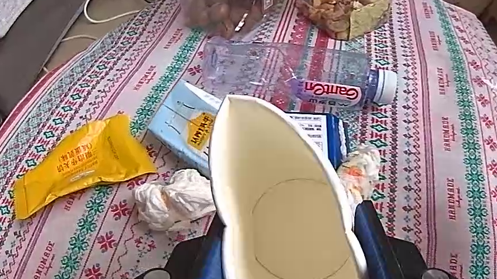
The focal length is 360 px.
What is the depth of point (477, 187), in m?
0.282
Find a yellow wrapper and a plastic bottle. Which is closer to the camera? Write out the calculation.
Yellow wrapper: pixel (100, 152), depth ≈ 27.1 cm
Plastic bottle: pixel (267, 70), depth ≈ 31.8 cm
Comparison: 27.1 < 31.8
Answer: yellow wrapper
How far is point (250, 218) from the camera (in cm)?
10.4
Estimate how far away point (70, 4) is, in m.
0.732
